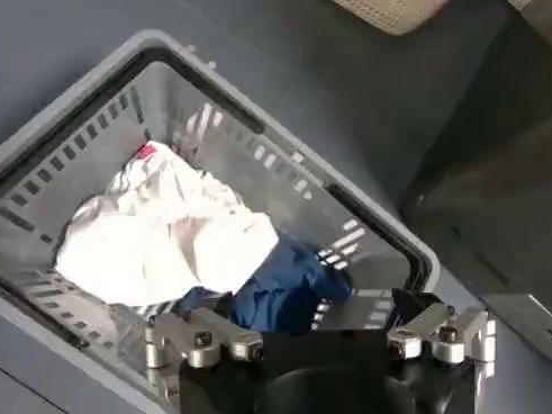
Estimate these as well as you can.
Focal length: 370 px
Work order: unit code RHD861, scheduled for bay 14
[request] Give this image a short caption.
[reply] Gripper over a basket of fabric
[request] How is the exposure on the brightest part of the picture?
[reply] Overexposed, with washed-out white
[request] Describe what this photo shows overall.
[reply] A grey plastic basket with slotted sides sits on a grey surface, holding a bright white piece of fabric and a dark blue one. The metal and black parts of a gripper show along the bottom edge. Part of a pale container and a dark, shiny area are visible toward the upper right.
[request] Given the surface at (297, 57) and the surface at (1, 272), return the one farther from the camera.
[reply] The surface at (297, 57)
[request] Along the viewing direction, how far away is the surface at (54, 145)? Write numbers in words.
[reply] Thirty-nine centimetres
[request] For this image, is the basket located at (277, 146) less than 100 centimetres away from the camera? Yes or no?
[reply] Yes
[request] Give the depth of the surface at (551, 357) relative to the camera. Write numbers in words.
[reply] Seventy centimetres
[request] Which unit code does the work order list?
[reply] The work order lists unit code RHD861.
